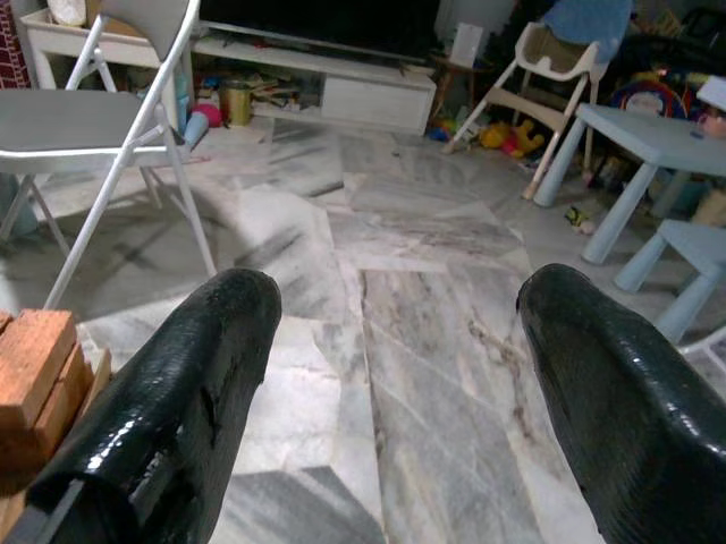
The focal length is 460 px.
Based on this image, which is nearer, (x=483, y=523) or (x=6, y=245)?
(x=483, y=523)

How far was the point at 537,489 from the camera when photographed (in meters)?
0.929

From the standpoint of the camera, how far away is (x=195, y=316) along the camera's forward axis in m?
0.071

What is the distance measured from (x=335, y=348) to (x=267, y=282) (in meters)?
1.047

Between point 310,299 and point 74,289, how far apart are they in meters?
0.577

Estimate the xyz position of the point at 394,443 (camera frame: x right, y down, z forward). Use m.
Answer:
(0.068, 0.369, 0.950)

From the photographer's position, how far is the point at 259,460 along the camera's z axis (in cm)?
86.8

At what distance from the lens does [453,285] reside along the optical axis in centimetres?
143.1

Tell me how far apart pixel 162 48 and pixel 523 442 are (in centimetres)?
112.7

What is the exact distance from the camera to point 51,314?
805mm

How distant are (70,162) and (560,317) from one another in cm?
100.3

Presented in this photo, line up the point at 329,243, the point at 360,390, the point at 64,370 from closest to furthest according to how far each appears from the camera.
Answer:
the point at 64,370
the point at 360,390
the point at 329,243

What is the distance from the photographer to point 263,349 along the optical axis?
94 millimetres

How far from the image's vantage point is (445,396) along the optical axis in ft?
3.522

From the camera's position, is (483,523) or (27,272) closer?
(483,523)

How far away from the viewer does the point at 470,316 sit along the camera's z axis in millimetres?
1327

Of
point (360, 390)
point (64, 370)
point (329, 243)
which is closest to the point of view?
point (64, 370)

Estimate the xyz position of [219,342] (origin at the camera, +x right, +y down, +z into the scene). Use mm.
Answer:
(-21, 12, 69)

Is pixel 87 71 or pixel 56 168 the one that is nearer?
pixel 56 168

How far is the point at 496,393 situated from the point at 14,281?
1.190m

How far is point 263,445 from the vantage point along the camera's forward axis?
2.931 ft

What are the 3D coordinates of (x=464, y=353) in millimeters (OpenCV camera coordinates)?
(272, 227, 1203)

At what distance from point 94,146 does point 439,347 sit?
0.909 meters
